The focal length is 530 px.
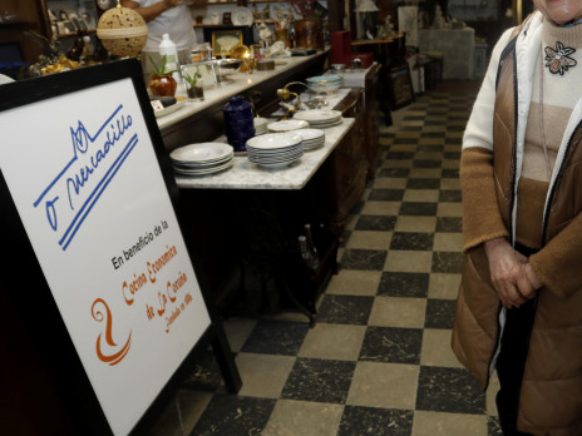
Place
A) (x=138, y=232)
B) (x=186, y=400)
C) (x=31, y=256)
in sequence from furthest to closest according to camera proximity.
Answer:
1. (x=186, y=400)
2. (x=138, y=232)
3. (x=31, y=256)

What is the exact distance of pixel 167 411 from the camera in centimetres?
239

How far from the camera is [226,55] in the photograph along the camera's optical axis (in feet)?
13.1

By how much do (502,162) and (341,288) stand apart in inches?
73.5

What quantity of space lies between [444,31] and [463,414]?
878 centimetres

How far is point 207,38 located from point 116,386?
667 cm

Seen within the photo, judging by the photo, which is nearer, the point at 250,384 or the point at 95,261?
the point at 95,261

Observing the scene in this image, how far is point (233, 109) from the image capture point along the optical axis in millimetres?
2597

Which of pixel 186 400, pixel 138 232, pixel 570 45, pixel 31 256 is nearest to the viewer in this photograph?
pixel 570 45

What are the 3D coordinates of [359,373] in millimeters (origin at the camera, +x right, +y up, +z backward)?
(318, -692, -2430)

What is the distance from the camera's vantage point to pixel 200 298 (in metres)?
2.14

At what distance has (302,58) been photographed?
4411mm

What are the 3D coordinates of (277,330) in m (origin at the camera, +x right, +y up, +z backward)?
(-0.05, -0.57, -2.83)

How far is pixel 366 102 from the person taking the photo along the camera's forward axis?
454cm

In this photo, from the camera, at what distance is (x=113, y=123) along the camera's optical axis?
1.76 meters

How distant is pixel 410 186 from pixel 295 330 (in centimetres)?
217

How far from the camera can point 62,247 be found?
5.04 ft

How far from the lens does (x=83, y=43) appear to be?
249 centimetres

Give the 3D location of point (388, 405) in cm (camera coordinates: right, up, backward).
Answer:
(41, -77, -223)

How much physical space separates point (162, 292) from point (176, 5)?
2.53 meters

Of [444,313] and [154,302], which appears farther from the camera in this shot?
[444,313]

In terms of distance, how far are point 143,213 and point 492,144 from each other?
1145mm

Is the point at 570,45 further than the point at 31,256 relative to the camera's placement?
No
